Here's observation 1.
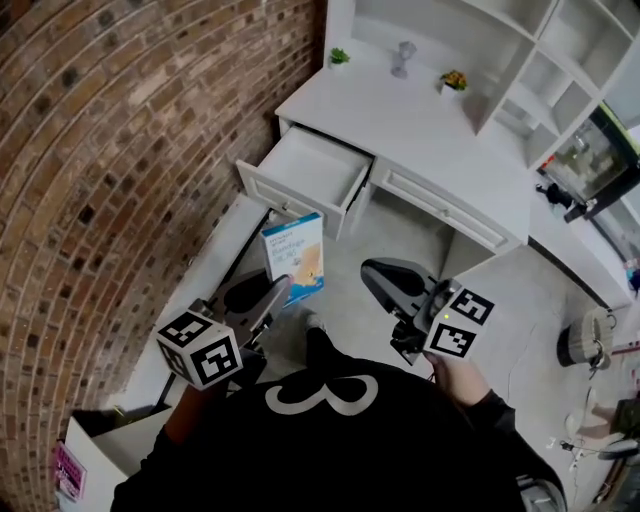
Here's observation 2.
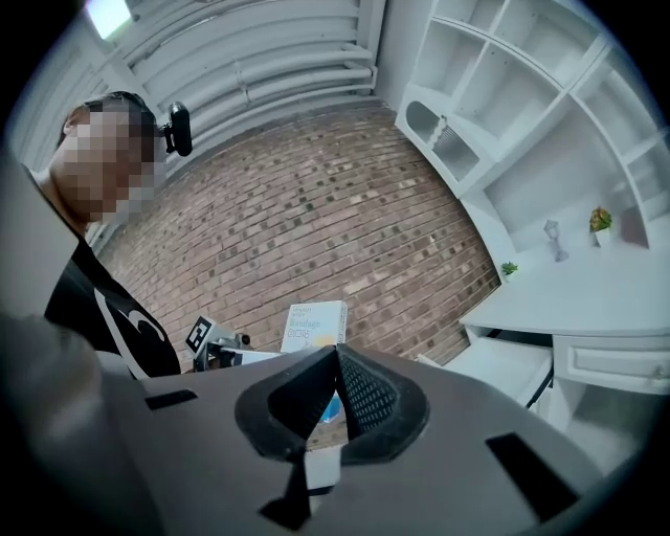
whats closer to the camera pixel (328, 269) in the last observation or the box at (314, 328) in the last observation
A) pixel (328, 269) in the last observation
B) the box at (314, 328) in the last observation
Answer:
B)
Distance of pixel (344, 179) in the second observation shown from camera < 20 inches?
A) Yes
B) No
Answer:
B)
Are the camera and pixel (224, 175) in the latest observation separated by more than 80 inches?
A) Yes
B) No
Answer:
B)
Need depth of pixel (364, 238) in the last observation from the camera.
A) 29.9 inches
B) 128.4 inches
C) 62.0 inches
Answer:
A)
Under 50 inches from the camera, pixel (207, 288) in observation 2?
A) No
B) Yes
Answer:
B)
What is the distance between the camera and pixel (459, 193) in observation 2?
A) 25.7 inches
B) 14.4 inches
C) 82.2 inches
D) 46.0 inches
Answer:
A)
